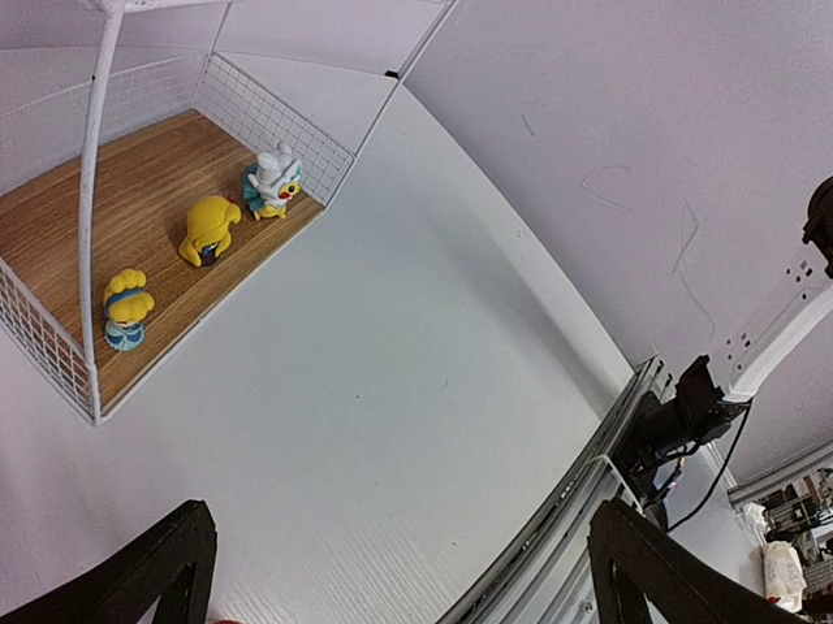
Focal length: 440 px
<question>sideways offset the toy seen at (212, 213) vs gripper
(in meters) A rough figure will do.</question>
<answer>0.13 m left</answer>
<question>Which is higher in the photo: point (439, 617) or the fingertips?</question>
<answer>the fingertips</answer>
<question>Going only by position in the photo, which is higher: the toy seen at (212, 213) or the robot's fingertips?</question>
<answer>the toy seen at (212, 213)</answer>
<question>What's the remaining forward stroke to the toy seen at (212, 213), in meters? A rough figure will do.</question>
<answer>around 0.22 m</answer>
